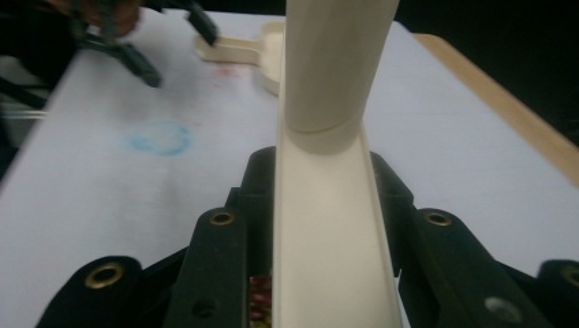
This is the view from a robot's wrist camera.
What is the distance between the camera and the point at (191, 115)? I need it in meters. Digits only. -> 0.293
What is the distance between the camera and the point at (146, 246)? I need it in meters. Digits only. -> 0.195
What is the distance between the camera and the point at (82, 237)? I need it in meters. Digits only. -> 0.194
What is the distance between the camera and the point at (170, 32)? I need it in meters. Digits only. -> 0.407
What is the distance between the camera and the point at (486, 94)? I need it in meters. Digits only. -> 0.421
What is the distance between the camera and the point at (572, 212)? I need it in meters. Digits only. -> 0.268
